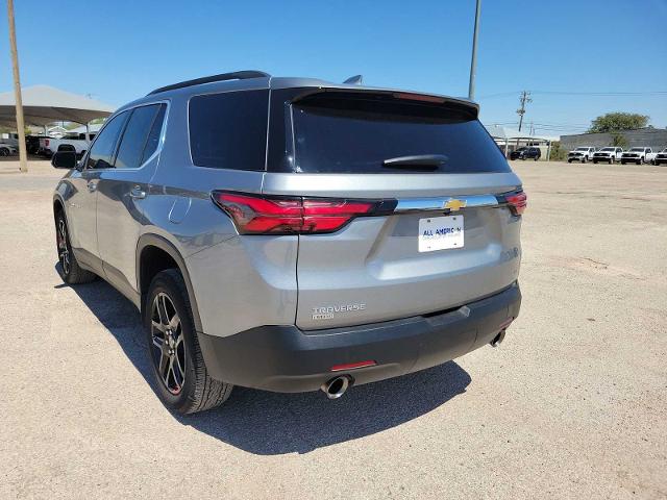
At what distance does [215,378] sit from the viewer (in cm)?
246

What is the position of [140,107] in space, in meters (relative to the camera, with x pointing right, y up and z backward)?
(-1.40, 1.03, -3.64)

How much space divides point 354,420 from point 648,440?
161cm

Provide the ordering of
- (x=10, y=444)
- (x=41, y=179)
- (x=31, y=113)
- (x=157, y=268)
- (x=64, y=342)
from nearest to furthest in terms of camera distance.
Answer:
1. (x=10, y=444)
2. (x=157, y=268)
3. (x=64, y=342)
4. (x=41, y=179)
5. (x=31, y=113)

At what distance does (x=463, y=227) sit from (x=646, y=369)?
2.14 meters

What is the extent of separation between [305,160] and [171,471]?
5.24ft

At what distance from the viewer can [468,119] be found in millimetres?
2979

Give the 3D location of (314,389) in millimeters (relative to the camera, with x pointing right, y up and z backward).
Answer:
(-87, -626, -2264)

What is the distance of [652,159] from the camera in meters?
52.3

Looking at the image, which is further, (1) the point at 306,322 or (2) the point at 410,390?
(2) the point at 410,390

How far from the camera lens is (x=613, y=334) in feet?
14.0

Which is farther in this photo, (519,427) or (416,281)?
(519,427)

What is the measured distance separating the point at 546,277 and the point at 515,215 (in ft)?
11.5

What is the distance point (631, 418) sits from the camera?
297cm

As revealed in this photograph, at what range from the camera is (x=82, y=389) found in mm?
3148

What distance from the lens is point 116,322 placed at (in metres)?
4.29

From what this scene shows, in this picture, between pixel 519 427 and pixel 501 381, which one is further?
pixel 501 381

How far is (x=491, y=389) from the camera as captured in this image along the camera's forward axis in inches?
130

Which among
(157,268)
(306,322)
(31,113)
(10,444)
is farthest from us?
(31,113)

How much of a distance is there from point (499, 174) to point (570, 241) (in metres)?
6.35

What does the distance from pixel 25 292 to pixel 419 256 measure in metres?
4.44

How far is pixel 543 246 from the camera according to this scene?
793 centimetres

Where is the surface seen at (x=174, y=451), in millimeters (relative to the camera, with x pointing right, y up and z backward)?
(-807, -1024, -2557)
